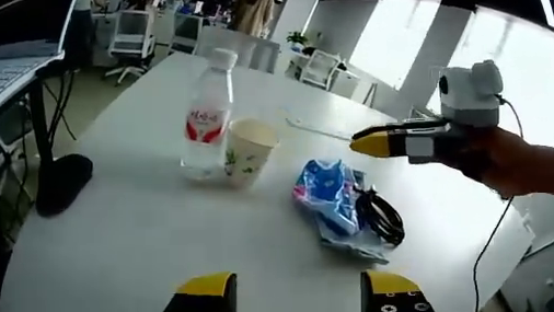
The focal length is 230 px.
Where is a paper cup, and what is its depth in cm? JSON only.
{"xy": [249, 149], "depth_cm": 28.3}
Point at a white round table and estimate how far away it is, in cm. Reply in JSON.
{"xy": [117, 252], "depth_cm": 16.7}
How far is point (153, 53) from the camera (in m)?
2.24
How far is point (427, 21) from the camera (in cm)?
256.9
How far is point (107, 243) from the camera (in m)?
0.17
